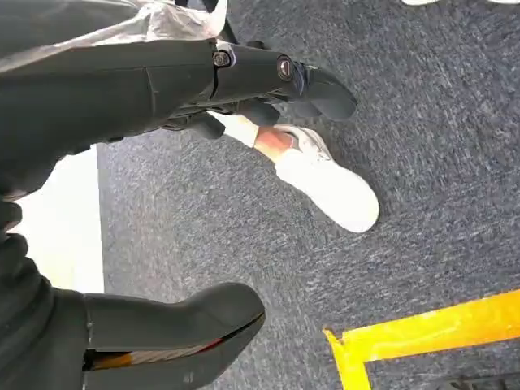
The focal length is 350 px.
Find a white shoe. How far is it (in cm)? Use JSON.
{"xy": [335, 187], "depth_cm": 65.3}
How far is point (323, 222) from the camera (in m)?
0.741
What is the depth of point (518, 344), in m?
0.488
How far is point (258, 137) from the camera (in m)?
0.659
